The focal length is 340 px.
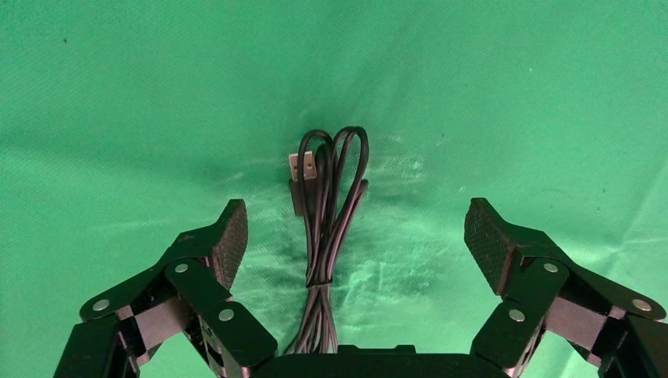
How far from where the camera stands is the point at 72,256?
6.89 inches

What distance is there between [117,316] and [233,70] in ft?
0.38

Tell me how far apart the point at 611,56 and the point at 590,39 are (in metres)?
0.02

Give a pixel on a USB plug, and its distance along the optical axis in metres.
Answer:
(308, 168), 0.176 metres

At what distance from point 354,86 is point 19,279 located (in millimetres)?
197

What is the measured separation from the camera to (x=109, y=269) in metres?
0.18

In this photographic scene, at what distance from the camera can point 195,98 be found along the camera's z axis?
161mm

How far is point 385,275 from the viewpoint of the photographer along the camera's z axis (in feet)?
0.68

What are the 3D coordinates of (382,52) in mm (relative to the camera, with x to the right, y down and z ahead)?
(22, -68, 167)

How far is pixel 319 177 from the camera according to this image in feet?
0.58

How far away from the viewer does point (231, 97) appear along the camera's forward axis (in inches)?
6.42

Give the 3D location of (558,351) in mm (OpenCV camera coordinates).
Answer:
(162, 116, 249)

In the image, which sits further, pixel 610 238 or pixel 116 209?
pixel 610 238

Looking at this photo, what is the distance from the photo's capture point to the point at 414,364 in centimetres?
6.8

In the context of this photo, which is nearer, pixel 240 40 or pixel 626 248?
pixel 240 40

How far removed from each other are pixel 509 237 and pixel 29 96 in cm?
20.7

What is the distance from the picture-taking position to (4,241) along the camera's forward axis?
16.8cm
